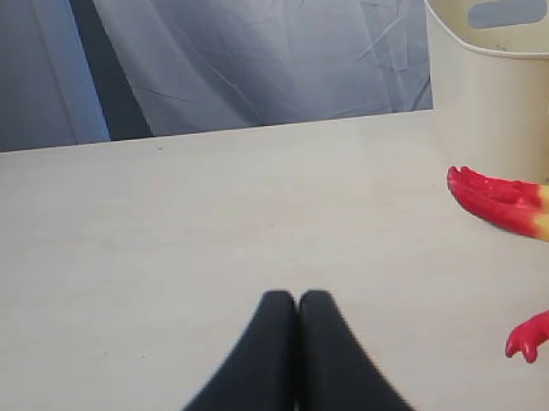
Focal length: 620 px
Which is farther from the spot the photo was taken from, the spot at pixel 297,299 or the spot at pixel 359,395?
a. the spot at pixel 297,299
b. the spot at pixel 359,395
a.
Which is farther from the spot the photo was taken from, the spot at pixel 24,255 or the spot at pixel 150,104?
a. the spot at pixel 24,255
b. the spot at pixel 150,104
b.
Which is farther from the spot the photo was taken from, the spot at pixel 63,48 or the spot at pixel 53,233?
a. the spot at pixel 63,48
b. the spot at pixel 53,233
a.
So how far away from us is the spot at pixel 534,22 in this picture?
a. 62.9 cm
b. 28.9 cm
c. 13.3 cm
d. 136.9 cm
a.
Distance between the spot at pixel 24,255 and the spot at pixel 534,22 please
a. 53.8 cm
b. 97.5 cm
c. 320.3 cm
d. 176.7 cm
a.
